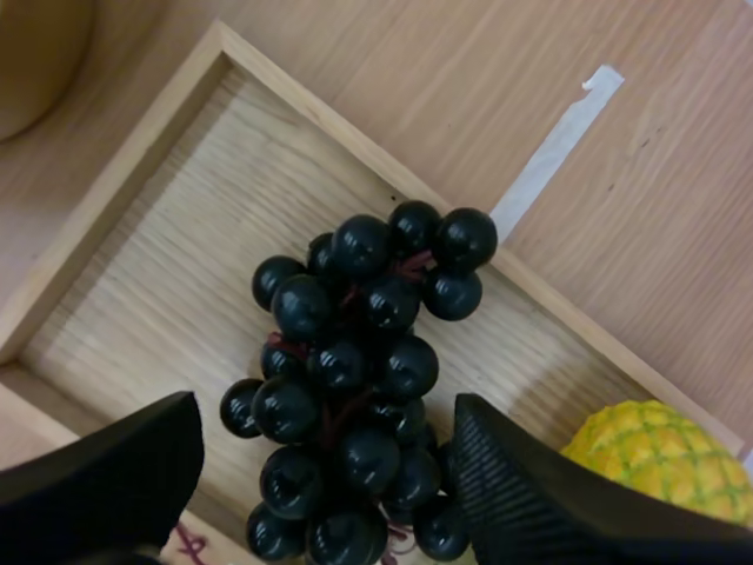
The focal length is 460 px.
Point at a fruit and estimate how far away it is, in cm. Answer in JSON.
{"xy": [275, 270], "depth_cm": 15.5}
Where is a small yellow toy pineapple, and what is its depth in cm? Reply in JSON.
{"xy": [647, 447], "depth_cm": 14.5}
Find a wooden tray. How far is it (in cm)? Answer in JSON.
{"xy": [239, 167], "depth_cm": 17.7}
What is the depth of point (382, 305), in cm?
14.4
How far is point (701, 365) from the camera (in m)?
0.20
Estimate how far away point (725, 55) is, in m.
0.19
